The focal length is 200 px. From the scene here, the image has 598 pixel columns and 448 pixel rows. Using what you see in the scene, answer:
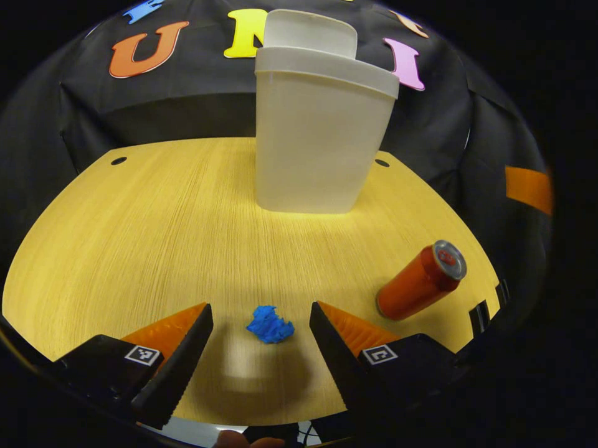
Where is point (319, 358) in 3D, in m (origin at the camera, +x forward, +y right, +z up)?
(0.154, 0.027, -0.149)

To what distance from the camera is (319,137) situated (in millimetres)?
219

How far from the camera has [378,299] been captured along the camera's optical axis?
0.212 m

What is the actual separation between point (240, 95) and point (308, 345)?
2.158ft

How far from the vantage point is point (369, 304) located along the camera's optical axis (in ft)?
0.692

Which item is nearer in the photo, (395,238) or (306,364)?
(306,364)

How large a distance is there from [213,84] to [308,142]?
1.530 ft

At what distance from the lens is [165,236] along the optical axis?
8.77 inches

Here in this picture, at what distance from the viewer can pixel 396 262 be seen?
10.69 inches

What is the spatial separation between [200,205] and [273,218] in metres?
0.117

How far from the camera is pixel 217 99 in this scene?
17.48 inches

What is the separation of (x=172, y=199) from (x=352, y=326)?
1.061 feet

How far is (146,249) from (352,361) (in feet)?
0.851

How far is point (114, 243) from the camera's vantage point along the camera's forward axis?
0.613ft

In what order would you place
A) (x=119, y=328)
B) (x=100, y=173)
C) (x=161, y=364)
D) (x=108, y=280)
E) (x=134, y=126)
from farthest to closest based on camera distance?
(x=134, y=126) → (x=100, y=173) → (x=108, y=280) → (x=119, y=328) → (x=161, y=364)

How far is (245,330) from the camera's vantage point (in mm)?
163

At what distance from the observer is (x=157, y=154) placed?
40.6 cm

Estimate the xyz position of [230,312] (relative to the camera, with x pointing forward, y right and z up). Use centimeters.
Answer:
(17.3, -6.6, -10.2)

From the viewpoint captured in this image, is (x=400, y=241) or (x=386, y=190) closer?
(x=400, y=241)

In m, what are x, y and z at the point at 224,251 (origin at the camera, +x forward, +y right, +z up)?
(0.228, -0.090, -0.038)

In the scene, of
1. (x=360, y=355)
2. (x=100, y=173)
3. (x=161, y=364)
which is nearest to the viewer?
(x=161, y=364)

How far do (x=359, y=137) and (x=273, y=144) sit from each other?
109 millimetres

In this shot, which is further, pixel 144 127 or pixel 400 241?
pixel 144 127
